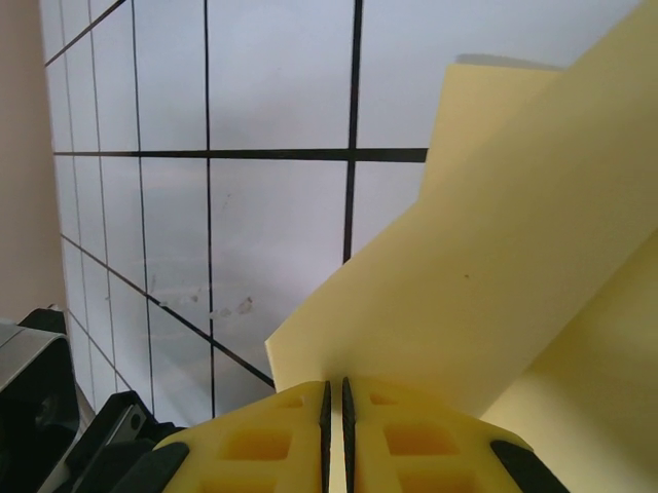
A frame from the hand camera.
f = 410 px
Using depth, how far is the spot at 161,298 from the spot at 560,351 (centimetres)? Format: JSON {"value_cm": 24.6}
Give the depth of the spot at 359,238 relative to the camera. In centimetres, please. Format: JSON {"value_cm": 13.4}
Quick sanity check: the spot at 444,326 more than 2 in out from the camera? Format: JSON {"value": true}
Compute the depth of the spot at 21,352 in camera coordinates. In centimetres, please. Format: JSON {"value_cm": 10.1}
